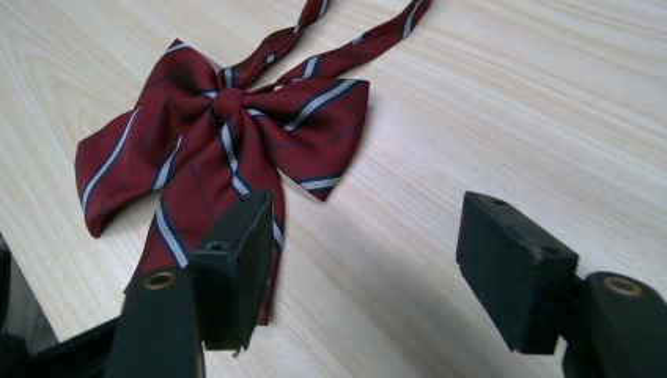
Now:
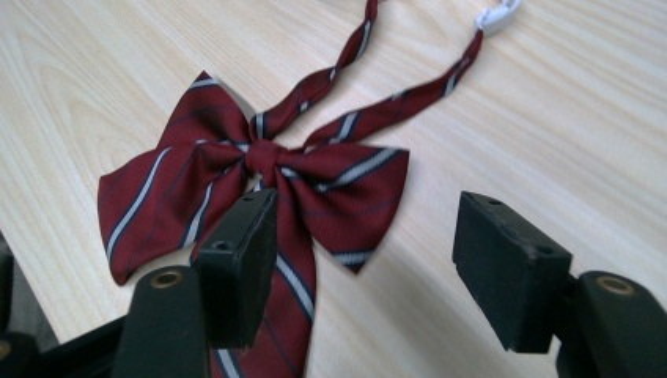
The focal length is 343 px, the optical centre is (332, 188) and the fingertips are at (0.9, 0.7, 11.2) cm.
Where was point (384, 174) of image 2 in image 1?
[345, 101]
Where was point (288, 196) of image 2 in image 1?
[255, 133]
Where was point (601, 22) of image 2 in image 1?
out of view
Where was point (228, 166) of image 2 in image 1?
[198, 115]
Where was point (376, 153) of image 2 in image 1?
[337, 85]
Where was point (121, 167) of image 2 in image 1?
[99, 130]
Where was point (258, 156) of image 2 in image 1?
[225, 100]
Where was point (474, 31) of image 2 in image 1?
out of view
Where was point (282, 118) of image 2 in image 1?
[249, 71]
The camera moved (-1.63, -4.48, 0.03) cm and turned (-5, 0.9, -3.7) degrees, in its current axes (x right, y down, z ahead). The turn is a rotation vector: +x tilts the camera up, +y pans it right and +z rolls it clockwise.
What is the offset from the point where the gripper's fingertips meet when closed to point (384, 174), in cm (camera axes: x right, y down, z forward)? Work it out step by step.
Same point in image 1: (345, 101)
Lens distortion: small
Corrected for the turn = (345, 101) rotated by (5, -0.9, 3.7) degrees = (347, 69)
Parallax in y = 69 - 174 = -105 px
Pixels from centre = 69 - 188 = -119 px
Depth = (focal length * move down - pixels from centre * move ahead) / parallax = (343 * (-4.48) - (-119) * 0.03) / (-105) = (-1536.64 - (-3.57)) / (-105) = -1533.07 / (-105) = 14.6 cm
Right of the camera = (x - centre x) * depth / focal length = (384 - 332) * 14.6 / 343 = 2.2 cm
Down from the camera = (y - centre y) * depth / focal length = (174 - 188) * 14.6 / 343 = -0.6 cm
Offset = (right, down, depth) - fingertips = (2.2, -0.6, 14.6) - (0.9, 0.7, 11.2) = (1.3, -1.3, 3.4) cm
Between the fingers? no
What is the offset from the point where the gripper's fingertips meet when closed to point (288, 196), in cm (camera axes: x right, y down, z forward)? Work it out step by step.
Same point in image 1: (255, 133)
Lens distortion: small
Corrected for the turn = (255, 133) rotated by (5, -0.9, 3.7) degrees = (253, 96)
Parallax in y = 96 - 196 = -100 px
Pixels from centre = 96 - 188 = -92 px
Depth = (focal length * move down - pixels from centre * move ahead) / parallax = (343 * (-4.48) - (-92) * 0.03) / (-100) = (-1536.64 - (-2.76)) / (-100) = -1533.88 / (-100) = 15.3 cm
Right of the camera = (x - centre x) * depth / focal length = (288 - 332) * 15.3 / 343 = -2.0 cm
Down from the camera = (y - centre y) * depth / focal length = (196 - 188) * 15.3 / 343 = 0.4 cm
Offset = (right, down, depth) - fingertips = (-2.0, 0.4, 15.3) - (0.9, 0.7, 11.2) = (-2.9, -0.3, 4.1) cm
Between the fingers? no
